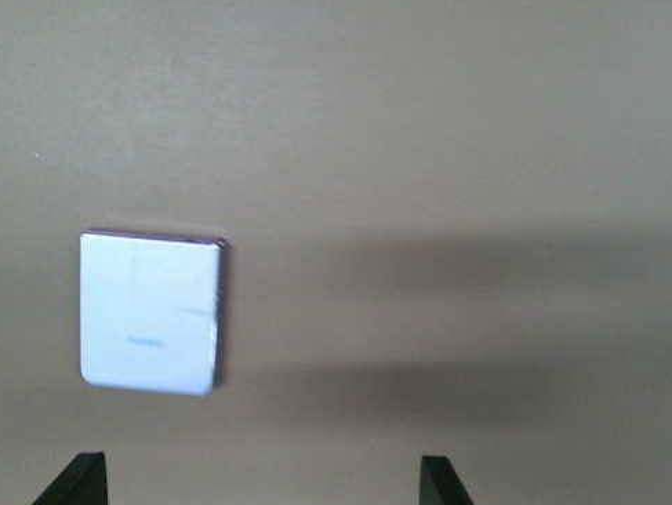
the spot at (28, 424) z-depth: 0.31 m
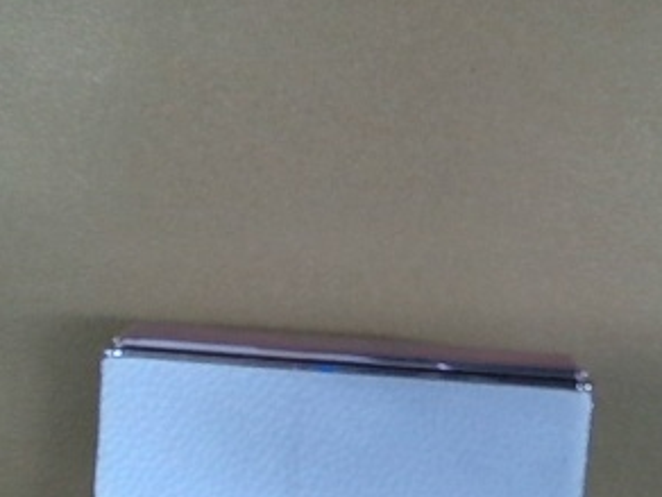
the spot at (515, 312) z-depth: 0.17 m
